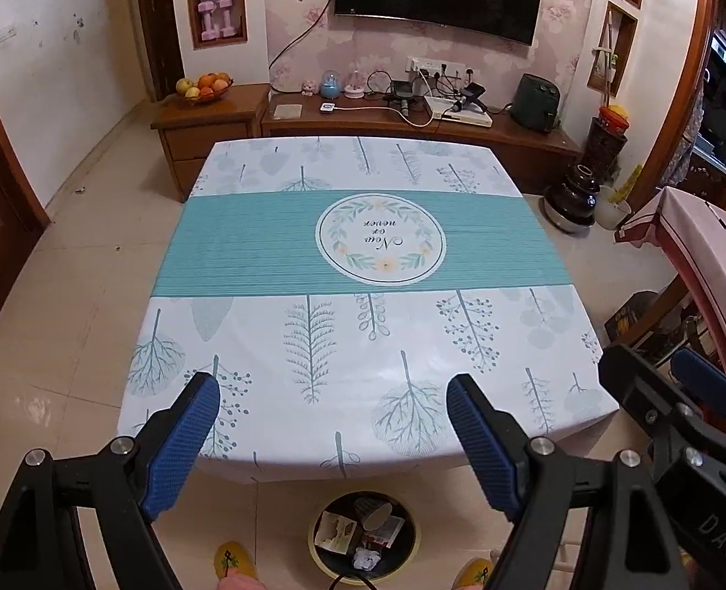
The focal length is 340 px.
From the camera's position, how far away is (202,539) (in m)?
0.72

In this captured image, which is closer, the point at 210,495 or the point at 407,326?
the point at 407,326

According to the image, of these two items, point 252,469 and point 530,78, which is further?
point 530,78

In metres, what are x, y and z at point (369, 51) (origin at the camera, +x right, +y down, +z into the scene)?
(0.061, -1.360, 1.532)

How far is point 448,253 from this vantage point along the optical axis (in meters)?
0.56

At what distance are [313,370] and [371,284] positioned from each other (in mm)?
160

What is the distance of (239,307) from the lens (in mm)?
454

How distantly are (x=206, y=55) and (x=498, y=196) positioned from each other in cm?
174.8

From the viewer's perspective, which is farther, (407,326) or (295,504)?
(295,504)

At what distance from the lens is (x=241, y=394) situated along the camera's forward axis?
1.231 ft

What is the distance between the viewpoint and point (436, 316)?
18.72 inches

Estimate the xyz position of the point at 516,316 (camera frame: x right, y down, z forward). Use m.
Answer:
(0.241, 0.033, 0.490)

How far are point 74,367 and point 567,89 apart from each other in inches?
122.45

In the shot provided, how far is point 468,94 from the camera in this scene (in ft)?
5.25

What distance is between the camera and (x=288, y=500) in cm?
84.9

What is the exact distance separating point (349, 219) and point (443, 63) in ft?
5.40

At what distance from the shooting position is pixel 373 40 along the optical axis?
4.866 feet

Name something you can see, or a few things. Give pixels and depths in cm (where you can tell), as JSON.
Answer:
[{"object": "table", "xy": [355, 332], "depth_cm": 44.6}, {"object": "paper cup", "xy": [378, 515]}, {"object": "trash bin", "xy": [317, 550]}]
